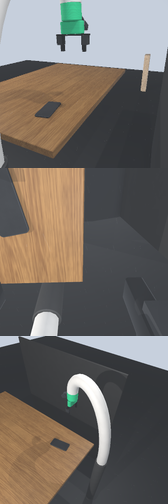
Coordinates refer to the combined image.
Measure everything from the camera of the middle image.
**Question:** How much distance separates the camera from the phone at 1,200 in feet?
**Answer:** roughly 1.1 ft

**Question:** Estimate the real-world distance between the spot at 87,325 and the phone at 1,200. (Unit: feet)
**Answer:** roughly 5.6 ft

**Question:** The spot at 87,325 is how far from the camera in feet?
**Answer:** roughly 5.7 ft

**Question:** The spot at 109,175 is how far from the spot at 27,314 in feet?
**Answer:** roughly 4.9 ft

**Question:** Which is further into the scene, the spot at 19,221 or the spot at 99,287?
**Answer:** the spot at 99,287

